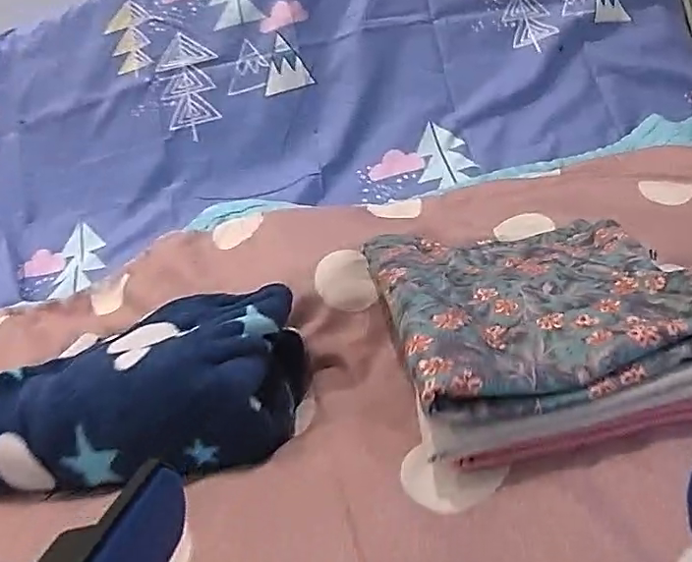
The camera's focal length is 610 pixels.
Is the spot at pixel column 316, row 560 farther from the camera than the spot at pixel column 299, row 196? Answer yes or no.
no

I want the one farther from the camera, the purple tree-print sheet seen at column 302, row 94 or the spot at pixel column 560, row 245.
the purple tree-print sheet seen at column 302, row 94

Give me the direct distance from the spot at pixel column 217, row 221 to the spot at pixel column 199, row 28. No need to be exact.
40cm

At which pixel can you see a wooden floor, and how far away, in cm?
I can't see the wooden floor here.

